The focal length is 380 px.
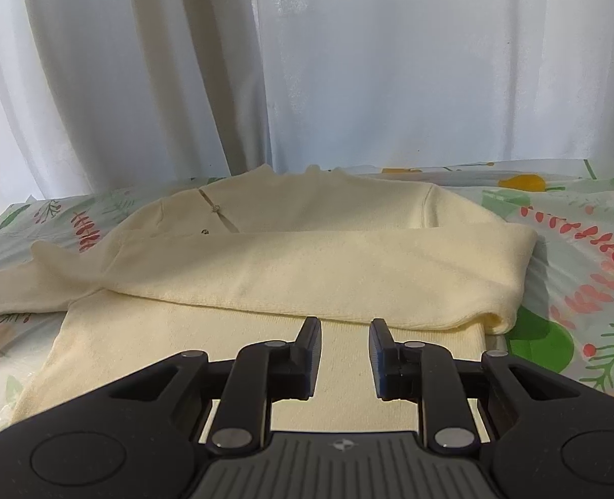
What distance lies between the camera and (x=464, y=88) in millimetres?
413

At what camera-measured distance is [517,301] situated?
9.37 inches

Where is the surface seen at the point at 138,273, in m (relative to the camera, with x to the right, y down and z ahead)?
(-0.169, 0.024, 0.352)

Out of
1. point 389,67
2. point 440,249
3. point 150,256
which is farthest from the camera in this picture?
point 389,67

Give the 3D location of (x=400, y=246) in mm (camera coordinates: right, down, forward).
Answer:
(80, -2, 315)

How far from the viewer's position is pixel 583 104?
1.204 ft

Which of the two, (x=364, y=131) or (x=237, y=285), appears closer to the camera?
(x=237, y=285)

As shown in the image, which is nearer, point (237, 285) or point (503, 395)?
point (503, 395)

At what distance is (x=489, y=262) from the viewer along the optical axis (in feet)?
0.875

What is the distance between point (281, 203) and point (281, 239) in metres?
0.076

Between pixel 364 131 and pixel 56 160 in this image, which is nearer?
pixel 364 131

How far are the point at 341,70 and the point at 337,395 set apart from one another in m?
0.374

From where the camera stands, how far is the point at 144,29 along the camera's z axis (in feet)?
1.292

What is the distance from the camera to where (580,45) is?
1.052 ft

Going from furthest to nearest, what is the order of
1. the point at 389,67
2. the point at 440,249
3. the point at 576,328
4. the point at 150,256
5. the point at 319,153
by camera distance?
the point at 319,153 → the point at 389,67 → the point at 150,256 → the point at 440,249 → the point at 576,328

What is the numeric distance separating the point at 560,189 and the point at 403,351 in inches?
16.51

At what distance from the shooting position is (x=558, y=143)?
0.414 m

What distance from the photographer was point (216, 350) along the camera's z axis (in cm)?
27.5

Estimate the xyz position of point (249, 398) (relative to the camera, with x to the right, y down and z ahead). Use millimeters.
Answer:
(-12, 30, 71)

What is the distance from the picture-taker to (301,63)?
0.431 metres

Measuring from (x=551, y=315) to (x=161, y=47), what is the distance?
1.707 feet

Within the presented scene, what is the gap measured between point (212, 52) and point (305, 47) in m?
0.125

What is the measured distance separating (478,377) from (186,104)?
0.500 m
